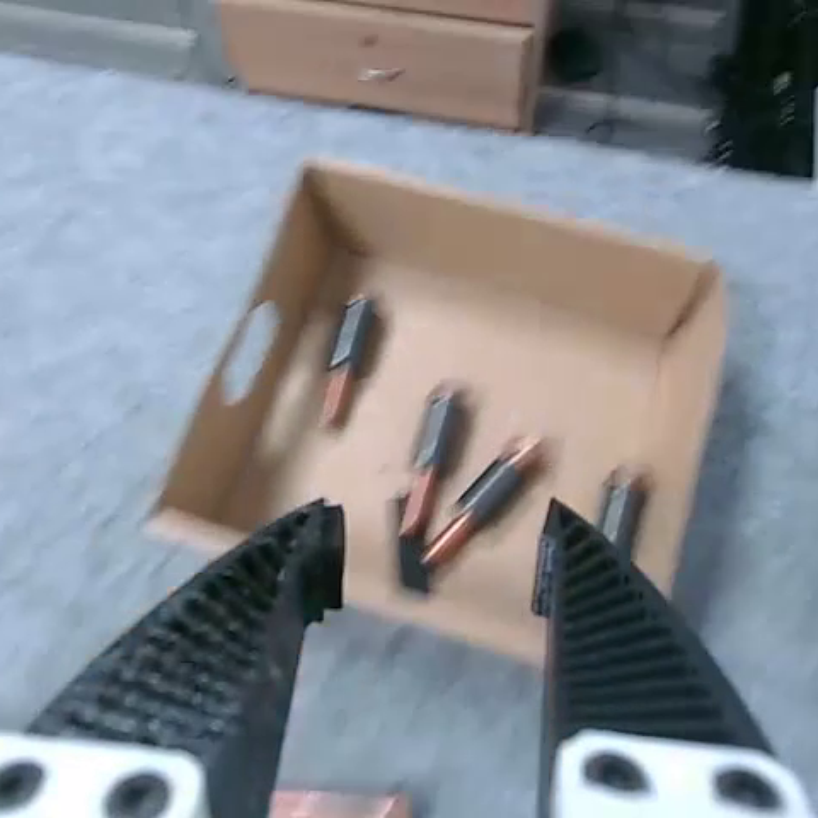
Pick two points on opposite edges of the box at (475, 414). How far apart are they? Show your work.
Actual size ~ 19.3 cm
Edges: (230, 337), (695, 484)
Apparent size = sqrt((695 - 230)**2 + (484 - 337)**2) = 488 px
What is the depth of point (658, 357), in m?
0.360
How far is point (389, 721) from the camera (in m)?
0.322
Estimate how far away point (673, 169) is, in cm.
39.9
